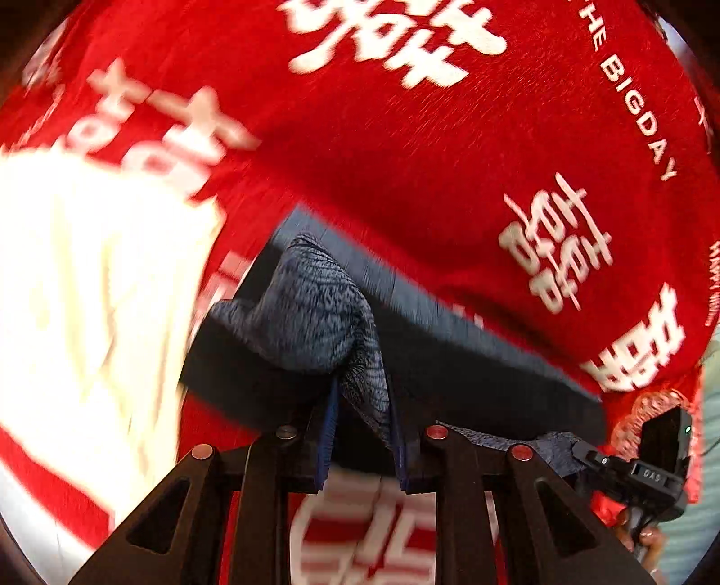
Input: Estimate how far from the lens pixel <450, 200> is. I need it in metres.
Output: Seen from the camera, pixel <450, 200> lies at a depth of 0.270 m.
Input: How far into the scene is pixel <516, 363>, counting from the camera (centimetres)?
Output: Pixel <516, 363> has a depth from the camera of 23.1 cm.
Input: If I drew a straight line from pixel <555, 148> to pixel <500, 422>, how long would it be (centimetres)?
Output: The straight-line distance between pixel <555, 148> and pixel <500, 422> is 29.1 cm.
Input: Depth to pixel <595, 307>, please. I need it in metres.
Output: The range from the camera to pixel <595, 307> is 0.303 m.
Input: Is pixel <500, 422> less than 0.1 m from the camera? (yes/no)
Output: No
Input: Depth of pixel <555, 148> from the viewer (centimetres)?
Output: Pixel <555, 148> is at a depth of 21.1 cm.
